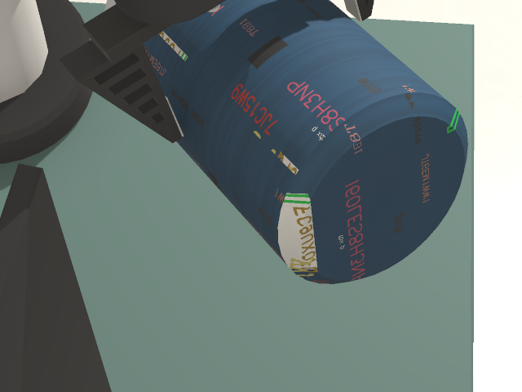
<question>Who is nearer to the camera, the spot at [289, 238] or the spot at [457, 335]?</question>
<answer>The spot at [289, 238].</answer>
<question>Who is nearer to the camera, the spot at [497, 223] or the spot at [47, 104]?</question>
<answer>The spot at [47, 104].</answer>
<question>the spot at [100, 327] further than 60 cm from cam</question>
<answer>Yes.</answer>
